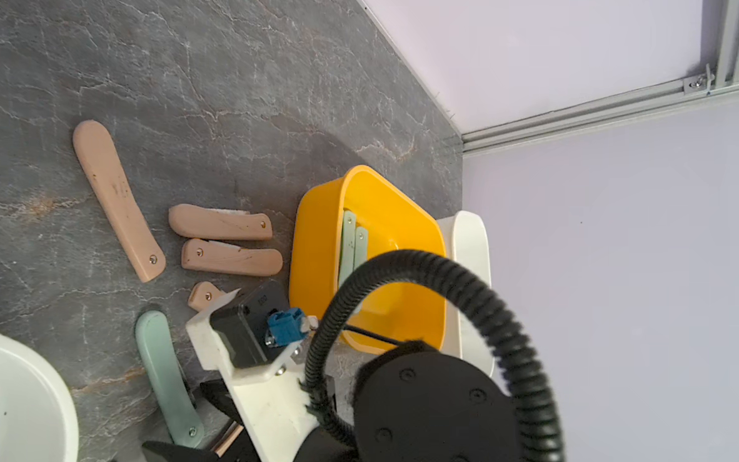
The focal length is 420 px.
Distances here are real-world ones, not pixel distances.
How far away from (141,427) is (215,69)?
0.865 ft

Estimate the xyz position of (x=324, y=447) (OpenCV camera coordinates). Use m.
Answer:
(-0.023, 0.102, 0.204)

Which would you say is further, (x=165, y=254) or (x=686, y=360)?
(x=686, y=360)

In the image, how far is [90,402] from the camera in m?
0.230

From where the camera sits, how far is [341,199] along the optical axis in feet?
1.214

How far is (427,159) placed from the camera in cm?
72.4

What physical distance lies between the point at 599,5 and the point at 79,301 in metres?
0.709

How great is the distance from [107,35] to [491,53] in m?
0.597

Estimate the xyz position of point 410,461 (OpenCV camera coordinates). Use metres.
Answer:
(0.012, 0.069, 0.134)

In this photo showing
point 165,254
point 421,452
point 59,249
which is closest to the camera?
point 421,452

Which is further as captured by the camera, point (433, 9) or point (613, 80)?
point (613, 80)

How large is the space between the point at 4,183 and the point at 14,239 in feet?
0.095

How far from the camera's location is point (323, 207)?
38.0 cm

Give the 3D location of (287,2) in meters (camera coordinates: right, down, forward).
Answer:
(-0.087, -0.218, 0.438)

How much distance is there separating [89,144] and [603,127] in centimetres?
84.0

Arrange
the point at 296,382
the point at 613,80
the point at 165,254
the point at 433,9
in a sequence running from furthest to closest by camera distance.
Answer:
the point at 613,80, the point at 433,9, the point at 165,254, the point at 296,382

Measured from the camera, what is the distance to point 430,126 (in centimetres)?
74.4

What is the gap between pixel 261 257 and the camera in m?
0.353

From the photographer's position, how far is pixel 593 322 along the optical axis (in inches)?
29.92

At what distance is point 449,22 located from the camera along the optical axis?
658 mm

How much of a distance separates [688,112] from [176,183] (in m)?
0.823

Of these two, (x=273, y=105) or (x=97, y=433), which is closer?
(x=97, y=433)

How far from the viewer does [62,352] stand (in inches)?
8.65
